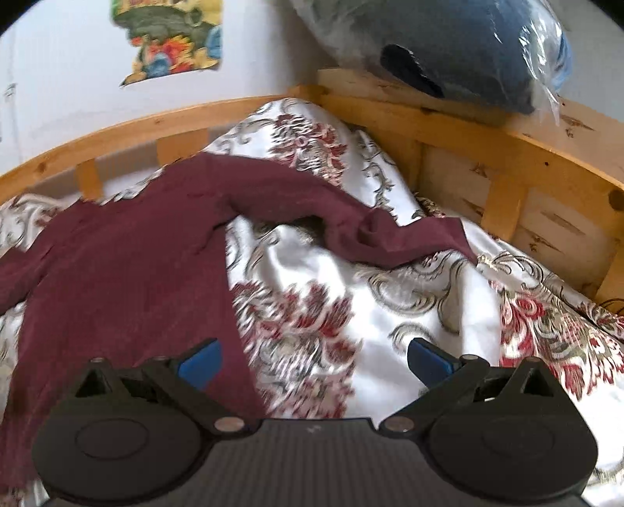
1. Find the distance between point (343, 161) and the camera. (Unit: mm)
461
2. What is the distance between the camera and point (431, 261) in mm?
285
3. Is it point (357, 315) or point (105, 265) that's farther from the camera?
point (105, 265)
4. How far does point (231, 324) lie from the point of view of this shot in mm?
288
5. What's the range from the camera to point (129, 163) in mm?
509
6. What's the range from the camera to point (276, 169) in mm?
409
